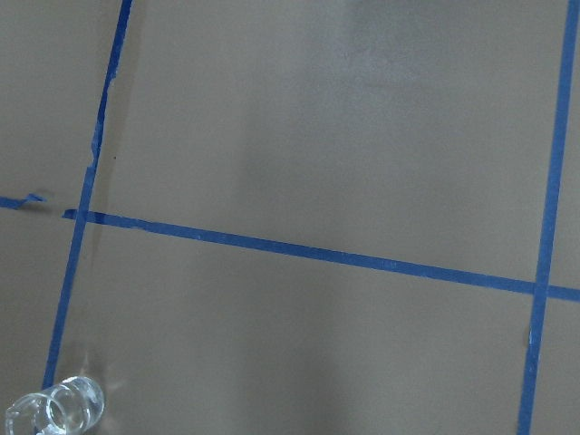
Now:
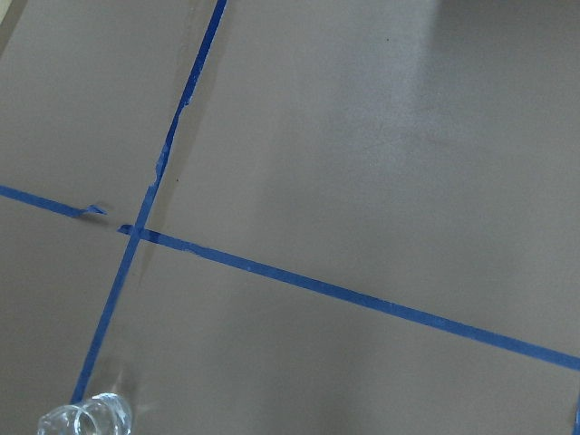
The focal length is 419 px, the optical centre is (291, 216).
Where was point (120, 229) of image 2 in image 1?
[64, 215]
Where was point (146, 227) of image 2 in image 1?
[90, 209]
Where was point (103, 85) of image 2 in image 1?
[24, 68]
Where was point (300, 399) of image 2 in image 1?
[264, 356]
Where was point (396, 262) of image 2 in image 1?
[343, 211]
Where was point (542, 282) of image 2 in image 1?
[487, 212]
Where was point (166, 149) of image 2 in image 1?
[99, 126]
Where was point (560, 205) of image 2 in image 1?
[500, 134]
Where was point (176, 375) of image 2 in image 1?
[141, 351]
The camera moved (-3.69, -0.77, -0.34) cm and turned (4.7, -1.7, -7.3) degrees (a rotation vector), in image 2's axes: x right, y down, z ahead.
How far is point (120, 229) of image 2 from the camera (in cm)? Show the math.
In image 1: (64, 215)
Lens distortion: small
With the camera's turn undone = (64, 215) rotated by (-4.7, 1.7, 7.3) degrees = (79, 221)
Parallax in x = 79 − 120 = -41 px
Pixels from centre = 79 − 291 = -212 px
Depth = (focal length × move right − pixels from centre × move ahead) ÷ parallax = (419 × (-3.69) − (-212) × (-0.34)) ÷ (-41) = (-1546.11 − 72.08) ÷ (-41) = -1618.19 ÷ (-41) = 39.5 cm
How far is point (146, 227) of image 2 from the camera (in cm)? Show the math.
In image 1: (90, 209)
Lens distortion: small
With the camera's turn undone = (90, 209) rotated by (-4.7, 1.7, 7.3) degrees = (105, 219)
Parallax in x = 105 − 146 = -41 px
Pixels from centre = 105 − 291 = -186 px
Depth = (focal length × move right − pixels from centre × move ahead) ÷ parallax = (419 × (-3.69) − (-186) × (-0.34)) ÷ (-41) = (-1546.11 − 63.24) ÷ (-41) = -1609.35 ÷ (-41) = 39.3 cm
